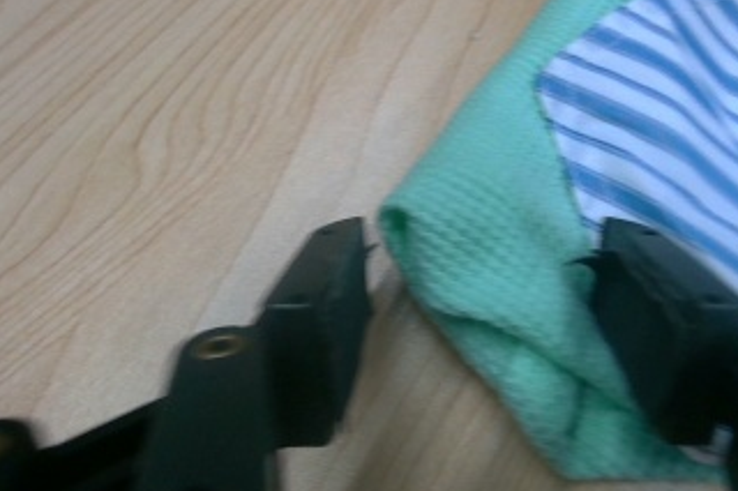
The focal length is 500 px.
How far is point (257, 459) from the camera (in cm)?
5.2
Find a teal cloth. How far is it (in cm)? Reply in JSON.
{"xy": [478, 217], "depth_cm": 9.0}
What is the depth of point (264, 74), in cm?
13.5
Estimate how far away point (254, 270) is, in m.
0.112
